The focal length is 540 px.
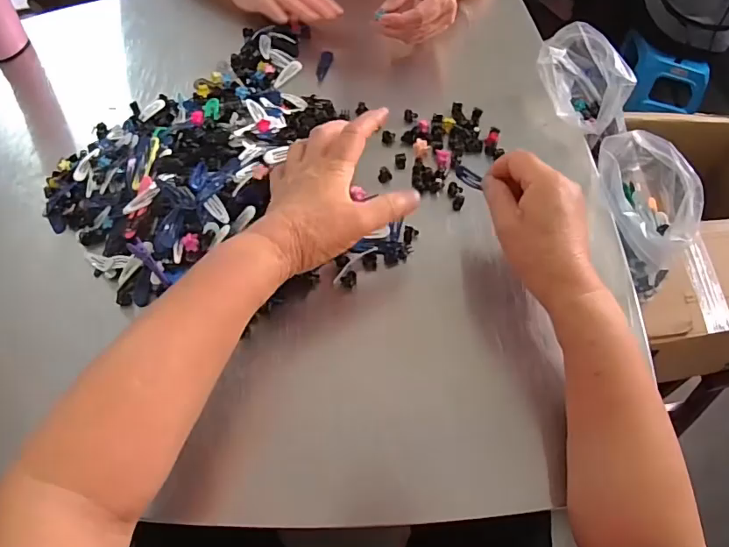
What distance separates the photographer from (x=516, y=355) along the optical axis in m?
0.434

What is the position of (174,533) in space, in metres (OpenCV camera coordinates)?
(-0.196, 0.279, 0.500)

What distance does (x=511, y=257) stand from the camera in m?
0.372

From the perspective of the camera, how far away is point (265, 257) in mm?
351

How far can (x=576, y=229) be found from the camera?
0.360m

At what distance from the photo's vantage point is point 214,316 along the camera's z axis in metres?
0.327

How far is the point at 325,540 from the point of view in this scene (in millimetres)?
545

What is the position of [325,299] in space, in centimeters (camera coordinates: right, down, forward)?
(-3.2, 2.2, 44.2)

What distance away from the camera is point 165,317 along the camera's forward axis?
1.001ft

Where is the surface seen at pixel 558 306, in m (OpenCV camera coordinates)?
(0.131, 0.023, 0.347)

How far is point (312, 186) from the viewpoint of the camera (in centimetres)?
37.6

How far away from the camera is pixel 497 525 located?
1.682 feet
